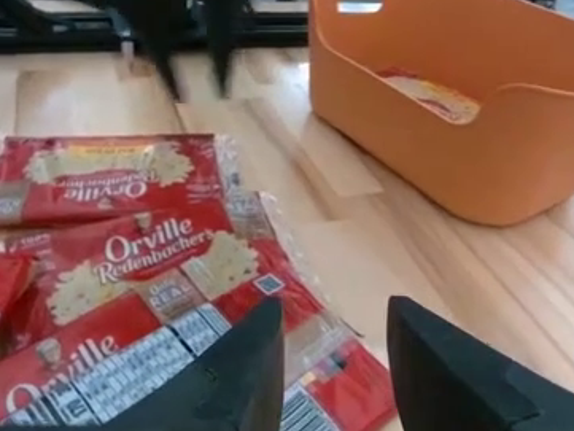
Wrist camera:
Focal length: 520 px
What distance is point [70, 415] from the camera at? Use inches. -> 8.6 inches.
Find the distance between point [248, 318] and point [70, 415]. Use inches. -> Roughly 6.5 inches in a straight line.
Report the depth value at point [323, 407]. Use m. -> Looks like 0.240 meters.
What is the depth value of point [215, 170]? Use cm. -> Point [215, 170] sits about 39.7 centimeters away.
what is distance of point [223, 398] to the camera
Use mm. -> Approximately 64 millimeters.
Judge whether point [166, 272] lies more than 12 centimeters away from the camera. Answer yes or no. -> Yes.
